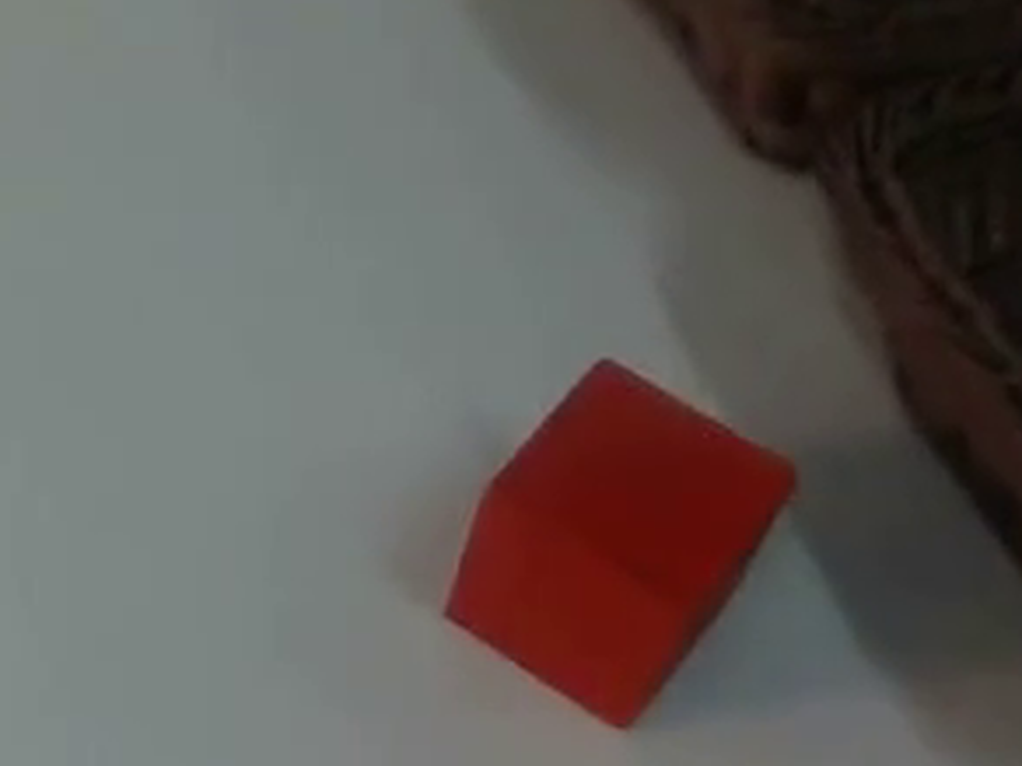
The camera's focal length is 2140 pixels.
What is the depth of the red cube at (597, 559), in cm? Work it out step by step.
Real span ≈ 6.6 cm
Endpoints: (529, 669), (690, 411)
Span in pixels = √((690 − 529)² + (669 − 411)²) = 304 px
Distance from the camera = focal length × real span / span in pixels = 2140 × 6.6 / 304 = 46.5 cm
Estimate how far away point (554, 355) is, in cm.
53.8
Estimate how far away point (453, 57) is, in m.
0.598
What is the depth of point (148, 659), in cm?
47.6
